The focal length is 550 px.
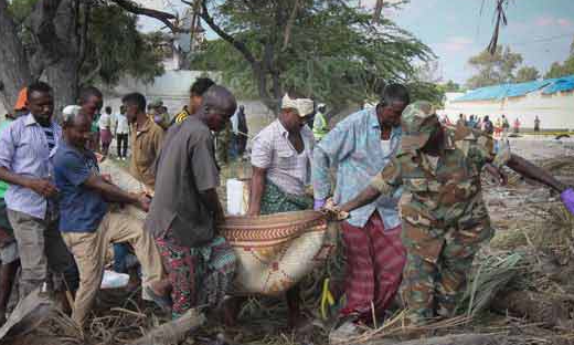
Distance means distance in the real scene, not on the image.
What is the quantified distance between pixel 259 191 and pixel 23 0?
67.4 feet

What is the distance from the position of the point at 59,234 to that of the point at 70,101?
10.6ft

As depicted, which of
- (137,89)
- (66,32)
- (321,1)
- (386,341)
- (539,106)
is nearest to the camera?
(386,341)

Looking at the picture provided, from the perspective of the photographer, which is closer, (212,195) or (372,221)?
(212,195)

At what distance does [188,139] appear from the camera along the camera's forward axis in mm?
2939

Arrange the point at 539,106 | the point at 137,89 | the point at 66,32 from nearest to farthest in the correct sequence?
1. the point at 66,32
2. the point at 137,89
3. the point at 539,106

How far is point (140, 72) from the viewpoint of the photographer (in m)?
19.9

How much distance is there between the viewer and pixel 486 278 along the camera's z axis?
12.1ft

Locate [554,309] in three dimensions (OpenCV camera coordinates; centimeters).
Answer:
(160, 82, 332)

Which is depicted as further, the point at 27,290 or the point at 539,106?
the point at 539,106

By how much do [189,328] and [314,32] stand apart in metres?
14.7

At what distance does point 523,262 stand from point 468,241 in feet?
4.47

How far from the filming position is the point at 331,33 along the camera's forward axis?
1914 centimetres

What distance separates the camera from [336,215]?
3580mm

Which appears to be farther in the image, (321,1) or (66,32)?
(66,32)

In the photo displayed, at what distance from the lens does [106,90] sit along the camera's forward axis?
24.2m

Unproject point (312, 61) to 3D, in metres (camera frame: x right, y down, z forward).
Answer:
(1.01, -4.32, 21.29)

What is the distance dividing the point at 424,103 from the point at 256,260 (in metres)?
1.39

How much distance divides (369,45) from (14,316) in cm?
2145

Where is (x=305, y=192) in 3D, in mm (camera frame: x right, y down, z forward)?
(141, 158, 4247)

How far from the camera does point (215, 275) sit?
3261mm

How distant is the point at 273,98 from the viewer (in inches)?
499

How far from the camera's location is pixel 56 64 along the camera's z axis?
21.5ft
